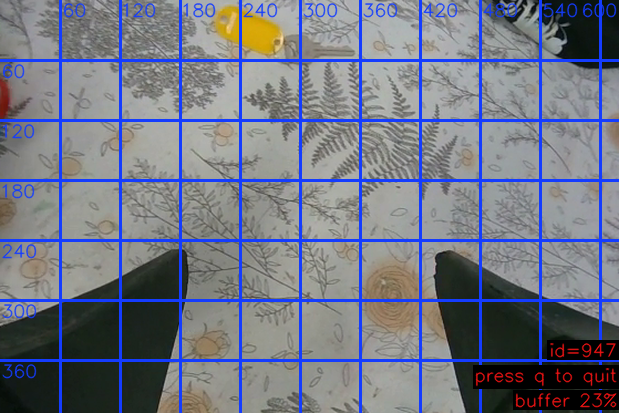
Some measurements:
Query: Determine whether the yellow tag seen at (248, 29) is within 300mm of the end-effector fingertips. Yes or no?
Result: yes
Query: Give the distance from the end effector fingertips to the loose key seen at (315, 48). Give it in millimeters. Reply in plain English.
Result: I'd put it at 211mm.
